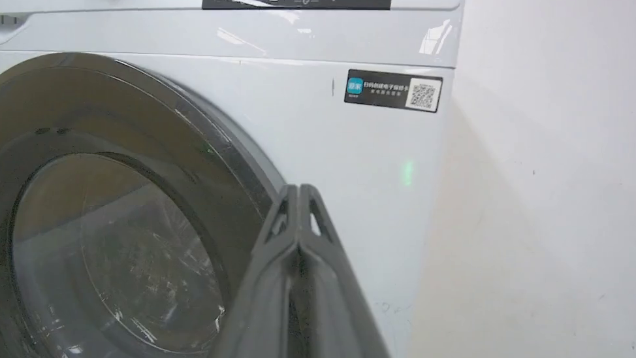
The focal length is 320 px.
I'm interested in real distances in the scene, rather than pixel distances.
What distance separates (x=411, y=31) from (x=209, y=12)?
0.16 metres

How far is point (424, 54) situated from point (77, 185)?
373mm

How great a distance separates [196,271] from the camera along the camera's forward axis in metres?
0.34

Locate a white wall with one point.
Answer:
(582, 205)

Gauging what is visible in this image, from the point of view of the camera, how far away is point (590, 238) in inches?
27.34

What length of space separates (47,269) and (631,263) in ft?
3.45

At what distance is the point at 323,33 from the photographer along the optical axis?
0.794 ft

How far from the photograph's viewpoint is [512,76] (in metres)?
0.67

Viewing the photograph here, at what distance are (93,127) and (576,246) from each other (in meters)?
0.88

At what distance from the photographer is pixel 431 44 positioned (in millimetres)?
230

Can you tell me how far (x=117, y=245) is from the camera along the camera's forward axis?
0.36 metres

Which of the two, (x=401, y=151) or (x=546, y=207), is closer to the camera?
(x=401, y=151)

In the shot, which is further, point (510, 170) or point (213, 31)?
point (510, 170)

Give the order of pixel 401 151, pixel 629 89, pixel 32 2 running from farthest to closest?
1. pixel 629 89
2. pixel 32 2
3. pixel 401 151

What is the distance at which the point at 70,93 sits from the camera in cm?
25.2

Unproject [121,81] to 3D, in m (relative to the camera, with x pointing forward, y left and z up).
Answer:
(0.235, 0.153, 0.076)

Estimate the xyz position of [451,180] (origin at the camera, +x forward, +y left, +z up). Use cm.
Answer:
(72.6, -29.1, -0.3)

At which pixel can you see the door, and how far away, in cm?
[72, 238], 36.8 cm

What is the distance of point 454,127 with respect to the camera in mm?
702
